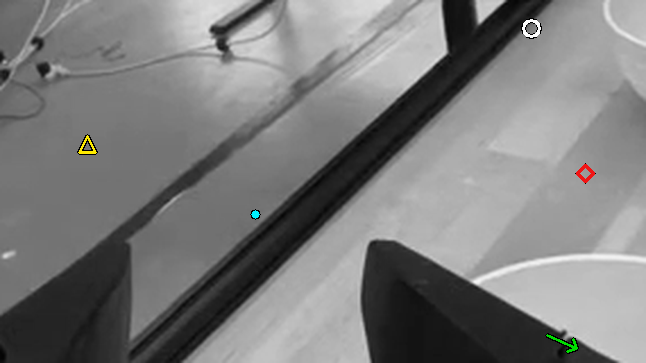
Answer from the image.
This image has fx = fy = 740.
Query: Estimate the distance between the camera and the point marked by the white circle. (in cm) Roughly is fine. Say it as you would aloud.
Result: Sixty-four centimetres.
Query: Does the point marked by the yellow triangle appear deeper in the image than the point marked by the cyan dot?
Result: Yes.
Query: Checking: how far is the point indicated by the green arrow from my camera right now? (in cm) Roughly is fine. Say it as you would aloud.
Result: Eight centimetres.
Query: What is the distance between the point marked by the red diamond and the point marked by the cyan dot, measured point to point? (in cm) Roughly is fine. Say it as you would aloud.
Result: One hundred sixty-three centimetres.
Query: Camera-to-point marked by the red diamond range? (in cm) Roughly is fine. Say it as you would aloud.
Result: Forty-seven centimetres.
